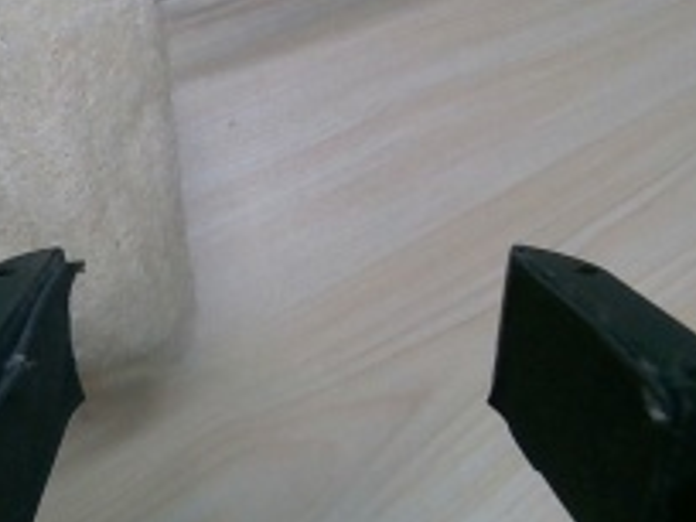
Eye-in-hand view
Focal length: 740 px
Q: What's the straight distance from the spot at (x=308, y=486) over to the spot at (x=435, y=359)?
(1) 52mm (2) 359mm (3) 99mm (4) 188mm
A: 1
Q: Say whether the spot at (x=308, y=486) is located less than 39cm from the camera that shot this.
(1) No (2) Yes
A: 2
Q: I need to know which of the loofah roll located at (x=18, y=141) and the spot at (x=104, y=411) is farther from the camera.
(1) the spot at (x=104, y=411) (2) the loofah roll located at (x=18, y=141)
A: 1
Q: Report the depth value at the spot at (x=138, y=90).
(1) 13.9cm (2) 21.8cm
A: 1
